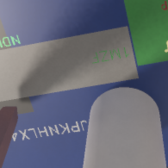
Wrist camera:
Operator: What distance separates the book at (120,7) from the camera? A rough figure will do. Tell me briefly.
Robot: Maybe 14 centimeters.
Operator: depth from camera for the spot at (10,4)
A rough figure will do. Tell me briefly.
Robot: 15 centimeters from the camera.
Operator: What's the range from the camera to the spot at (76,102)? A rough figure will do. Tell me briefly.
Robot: I'd estimate 17 centimeters.
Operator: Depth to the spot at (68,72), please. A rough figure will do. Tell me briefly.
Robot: Maybe 16 centimeters.
